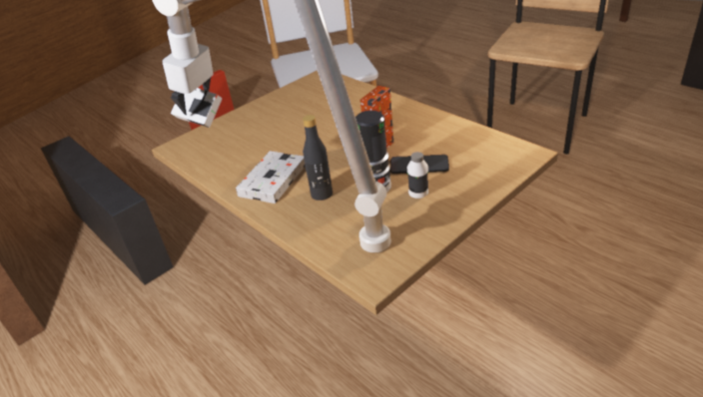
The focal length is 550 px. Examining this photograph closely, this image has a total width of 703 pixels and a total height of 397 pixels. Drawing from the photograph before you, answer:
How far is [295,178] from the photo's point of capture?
1.542m

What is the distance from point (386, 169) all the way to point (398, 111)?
42.9 centimetres

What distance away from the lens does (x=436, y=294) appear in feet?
6.585

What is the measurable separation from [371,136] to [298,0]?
440 mm

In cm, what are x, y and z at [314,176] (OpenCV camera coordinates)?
(-9.4, -5.7, 140.5)

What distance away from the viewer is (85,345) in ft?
6.546

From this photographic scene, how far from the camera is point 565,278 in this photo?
6.567 ft

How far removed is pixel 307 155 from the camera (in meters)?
1.373

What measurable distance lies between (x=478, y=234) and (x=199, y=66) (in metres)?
1.425

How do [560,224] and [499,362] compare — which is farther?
[560,224]

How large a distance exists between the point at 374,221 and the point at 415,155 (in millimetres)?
234

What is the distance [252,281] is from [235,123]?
657mm

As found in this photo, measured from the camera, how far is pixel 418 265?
122.8cm

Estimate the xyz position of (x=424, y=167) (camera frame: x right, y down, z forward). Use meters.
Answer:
(0.183, -0.079, 1.373)

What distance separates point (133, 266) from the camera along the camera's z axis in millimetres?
2181

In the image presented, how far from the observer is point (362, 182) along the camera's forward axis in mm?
1172

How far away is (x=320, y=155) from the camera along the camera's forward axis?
137.1 centimetres

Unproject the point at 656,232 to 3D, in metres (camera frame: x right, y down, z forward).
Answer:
(1.184, 0.133, 2.135)

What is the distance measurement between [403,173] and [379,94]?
0.225 meters
